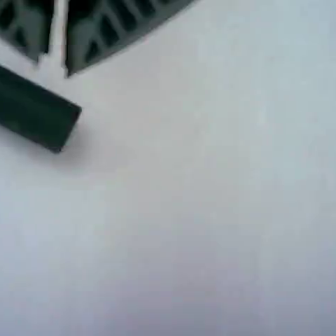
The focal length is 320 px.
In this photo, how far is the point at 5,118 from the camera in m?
0.24

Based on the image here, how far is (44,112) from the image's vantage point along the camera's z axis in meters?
0.23

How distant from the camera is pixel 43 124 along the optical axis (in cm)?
23.6

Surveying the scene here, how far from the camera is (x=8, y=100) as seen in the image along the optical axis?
0.23 m

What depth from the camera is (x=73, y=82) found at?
0.862 feet

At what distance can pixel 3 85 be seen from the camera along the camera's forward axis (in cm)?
23.1
